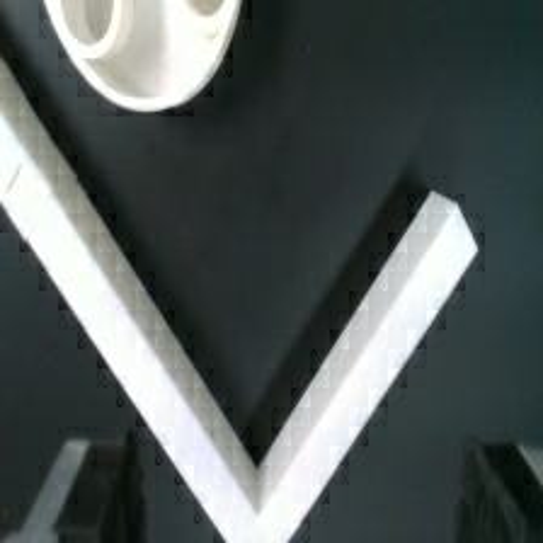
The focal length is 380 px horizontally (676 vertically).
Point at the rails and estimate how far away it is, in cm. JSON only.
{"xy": [202, 425], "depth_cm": 21.7}
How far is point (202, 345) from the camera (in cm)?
24.3
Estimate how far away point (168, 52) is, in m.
0.209
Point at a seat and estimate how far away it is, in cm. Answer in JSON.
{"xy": [151, 44], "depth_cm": 20.8}
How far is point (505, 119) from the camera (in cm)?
23.6
